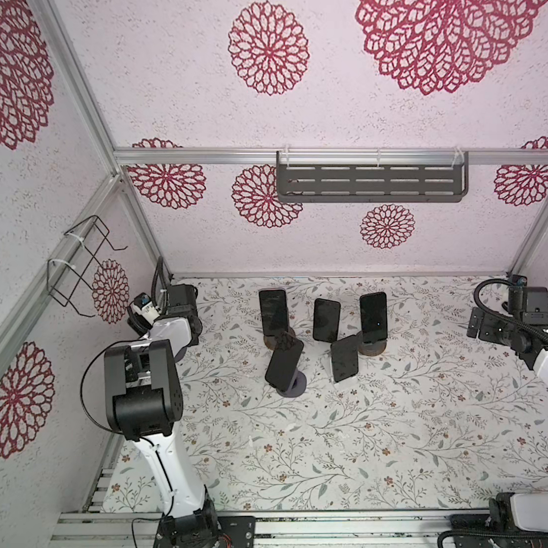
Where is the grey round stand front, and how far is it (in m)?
(298, 384), 0.984 m
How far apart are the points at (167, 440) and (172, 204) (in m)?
0.75
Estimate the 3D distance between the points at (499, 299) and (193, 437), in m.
0.99
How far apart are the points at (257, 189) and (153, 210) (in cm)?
32.1
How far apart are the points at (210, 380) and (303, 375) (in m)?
0.25
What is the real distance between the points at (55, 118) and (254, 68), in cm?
42.9
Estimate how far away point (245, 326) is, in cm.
110.6
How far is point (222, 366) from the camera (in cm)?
102.2
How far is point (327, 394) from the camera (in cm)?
96.6
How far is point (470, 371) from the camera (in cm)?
100.9
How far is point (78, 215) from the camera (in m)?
0.84
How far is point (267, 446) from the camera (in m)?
0.88
